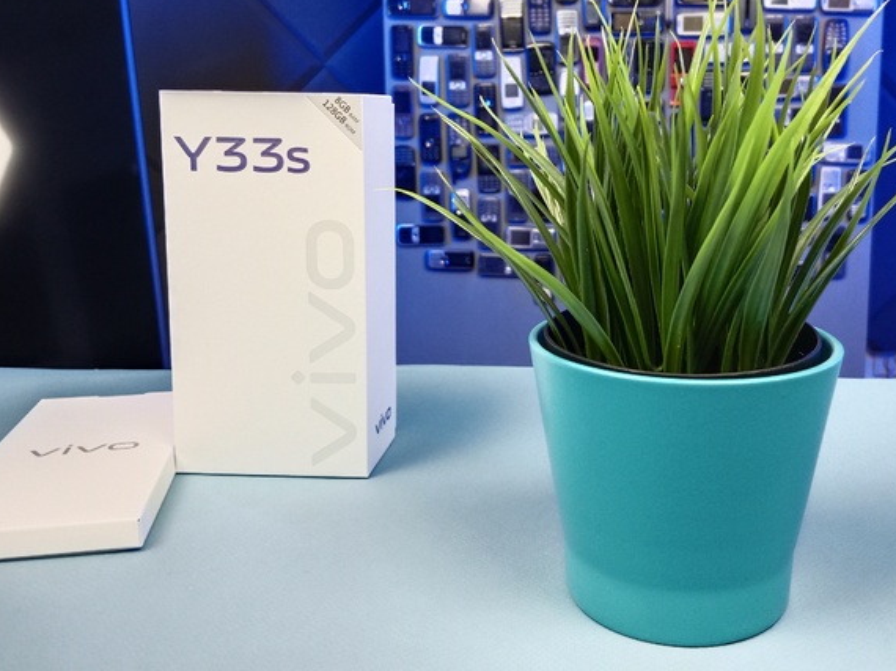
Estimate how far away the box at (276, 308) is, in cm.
42.5
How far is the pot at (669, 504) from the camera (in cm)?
30.8
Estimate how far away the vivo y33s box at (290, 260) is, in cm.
42.5
